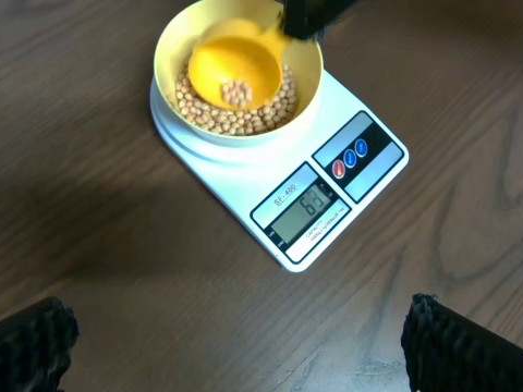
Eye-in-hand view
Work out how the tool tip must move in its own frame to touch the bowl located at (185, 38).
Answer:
left 4.4 cm, up 6.1 cm, forward 23.3 cm
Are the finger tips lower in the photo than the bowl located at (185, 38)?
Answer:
yes
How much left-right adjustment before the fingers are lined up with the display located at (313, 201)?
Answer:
right 5.8 cm
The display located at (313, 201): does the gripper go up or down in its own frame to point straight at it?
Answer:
down
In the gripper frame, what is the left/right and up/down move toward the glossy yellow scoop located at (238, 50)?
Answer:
left 0.2 cm, up 5.5 cm
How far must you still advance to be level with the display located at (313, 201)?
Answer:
roughly 18.5 cm
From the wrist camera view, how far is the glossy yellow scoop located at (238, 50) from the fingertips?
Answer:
roughly 19.8 cm
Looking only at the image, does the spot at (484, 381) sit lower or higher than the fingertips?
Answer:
lower
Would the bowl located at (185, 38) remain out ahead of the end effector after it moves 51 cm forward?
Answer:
no
